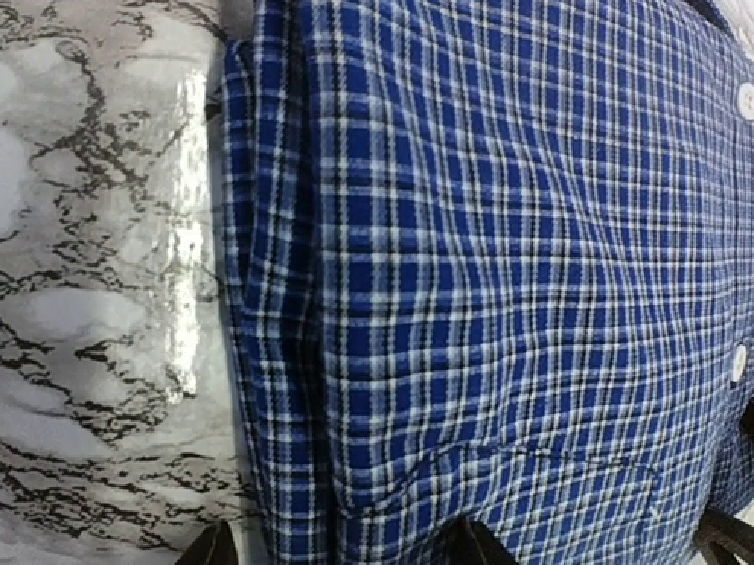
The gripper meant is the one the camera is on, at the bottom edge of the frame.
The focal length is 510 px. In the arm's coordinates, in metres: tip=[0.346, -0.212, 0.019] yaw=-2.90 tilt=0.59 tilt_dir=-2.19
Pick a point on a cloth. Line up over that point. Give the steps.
Cloth: at (518, 212)
Going straight down, the gripper lands at: (345, 550)
Error right in the image: about 0.032 m
Error up in the image: about 0.066 m
Image right, in the arm's axes = (cos(yaw), sin(yaw)) = (cos(-2.90), sin(-2.90)) = (-0.971, -0.239)
Image up, in the arm's axes = (-sin(yaw), cos(yaw)) = (0.239, -0.971)
Move = error right * image right + error up * image up = 0.032 * (-0.971, -0.239) + 0.066 * (0.239, -0.971) = (-0.015, -0.072) m
Goal = tip + move = (0.346, -0.212) + (-0.015, -0.072) = (0.331, -0.284) m
Length of the move = sqrt((-0.015)^2 + (-0.072)^2) = 0.074 m
Lined up to begin with (within 0.02 m)? 0.074 >= 0.02, so no
